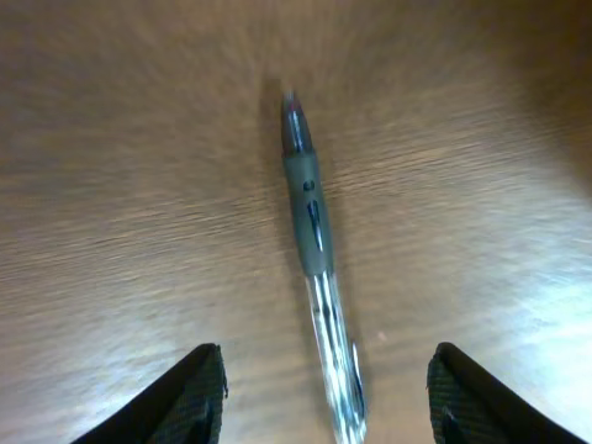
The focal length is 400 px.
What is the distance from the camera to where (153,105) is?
0.419 feet

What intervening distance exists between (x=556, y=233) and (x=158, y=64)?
14.4cm

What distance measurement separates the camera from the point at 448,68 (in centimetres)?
12.0

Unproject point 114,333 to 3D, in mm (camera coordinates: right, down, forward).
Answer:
(-66, 41, 154)

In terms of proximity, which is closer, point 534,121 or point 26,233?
point 534,121

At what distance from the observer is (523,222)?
0.13 metres

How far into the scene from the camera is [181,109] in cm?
12.8

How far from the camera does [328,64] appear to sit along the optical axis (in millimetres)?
121

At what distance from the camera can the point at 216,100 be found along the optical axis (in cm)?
12.6

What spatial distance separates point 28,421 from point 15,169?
10.2 centimetres

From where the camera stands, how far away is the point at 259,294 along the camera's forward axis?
146 millimetres

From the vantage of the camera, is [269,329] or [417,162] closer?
[417,162]

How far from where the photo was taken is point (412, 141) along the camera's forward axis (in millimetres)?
127

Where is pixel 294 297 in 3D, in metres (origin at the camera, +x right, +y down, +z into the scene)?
(0.000, 0.028, 0.146)

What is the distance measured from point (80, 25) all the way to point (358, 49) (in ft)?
0.27

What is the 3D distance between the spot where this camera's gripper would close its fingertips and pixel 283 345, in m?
0.06

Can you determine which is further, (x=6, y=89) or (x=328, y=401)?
(x=328, y=401)

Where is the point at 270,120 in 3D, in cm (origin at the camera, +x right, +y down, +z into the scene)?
(-0.8, -3.2, 12.7)

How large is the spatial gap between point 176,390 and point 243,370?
8.9 centimetres

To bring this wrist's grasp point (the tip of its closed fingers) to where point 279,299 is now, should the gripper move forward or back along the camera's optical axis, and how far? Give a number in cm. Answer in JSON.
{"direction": "forward", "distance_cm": 5.2}

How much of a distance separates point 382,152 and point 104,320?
116mm

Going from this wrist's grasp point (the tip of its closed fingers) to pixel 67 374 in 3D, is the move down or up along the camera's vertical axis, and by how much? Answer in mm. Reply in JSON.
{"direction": "down", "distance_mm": 24}

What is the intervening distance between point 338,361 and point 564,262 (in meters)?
0.09

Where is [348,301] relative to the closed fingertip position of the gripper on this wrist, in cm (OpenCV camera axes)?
(1.1, -0.5, 5.1)

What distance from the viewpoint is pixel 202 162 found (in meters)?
0.13
